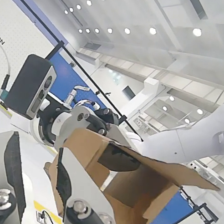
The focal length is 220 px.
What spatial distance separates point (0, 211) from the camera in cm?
6.9

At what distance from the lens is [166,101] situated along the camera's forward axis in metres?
6.393

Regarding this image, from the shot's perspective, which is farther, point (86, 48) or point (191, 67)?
point (86, 48)

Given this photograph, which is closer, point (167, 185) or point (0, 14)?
point (167, 185)

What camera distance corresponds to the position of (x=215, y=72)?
18.047ft

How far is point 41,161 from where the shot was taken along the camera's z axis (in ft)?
8.575

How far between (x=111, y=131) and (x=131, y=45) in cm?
688.7

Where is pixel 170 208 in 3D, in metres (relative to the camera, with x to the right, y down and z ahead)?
(1.193, 1.954, 4.654)

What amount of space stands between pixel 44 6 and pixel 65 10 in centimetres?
61.9

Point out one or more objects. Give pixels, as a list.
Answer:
- carton (128,187)

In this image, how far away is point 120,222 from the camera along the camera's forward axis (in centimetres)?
19.7

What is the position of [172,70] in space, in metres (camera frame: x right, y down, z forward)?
(1.396, -0.959, 6.170)

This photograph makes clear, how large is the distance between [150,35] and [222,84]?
200.6cm

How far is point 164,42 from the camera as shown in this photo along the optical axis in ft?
20.104

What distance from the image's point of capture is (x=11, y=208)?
0.071 meters

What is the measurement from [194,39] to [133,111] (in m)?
1.915

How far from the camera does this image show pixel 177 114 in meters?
6.229

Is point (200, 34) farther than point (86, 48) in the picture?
No
